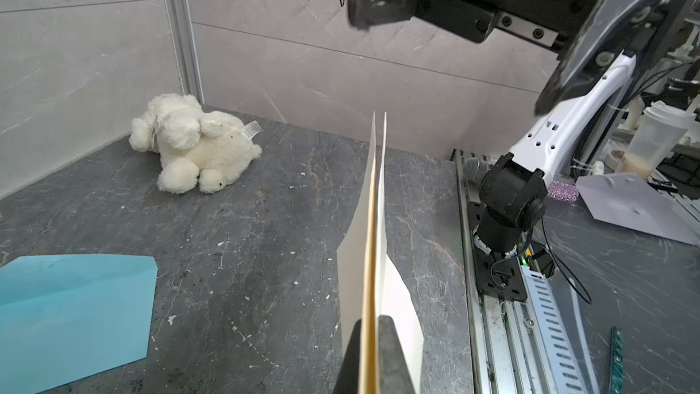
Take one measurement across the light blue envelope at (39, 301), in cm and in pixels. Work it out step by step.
Actual size ~ 13.5 cm
Endpoints: (25, 257), (66, 383)
Size in pixels = sqrt((66 - 25)**2 + (383 - 257)**2) = 133 px
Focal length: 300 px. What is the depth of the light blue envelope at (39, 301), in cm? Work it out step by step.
Distance = focal length * actual size / size in pixels = 300 * 13.5 / 133 = 30.5 cm
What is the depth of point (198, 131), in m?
0.478
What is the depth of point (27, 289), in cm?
33.1
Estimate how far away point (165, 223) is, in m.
0.451
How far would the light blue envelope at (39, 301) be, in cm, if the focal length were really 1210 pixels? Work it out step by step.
Distance = focal length * actual size / size in pixels = 1210 * 13.5 / 133 = 122.8 cm
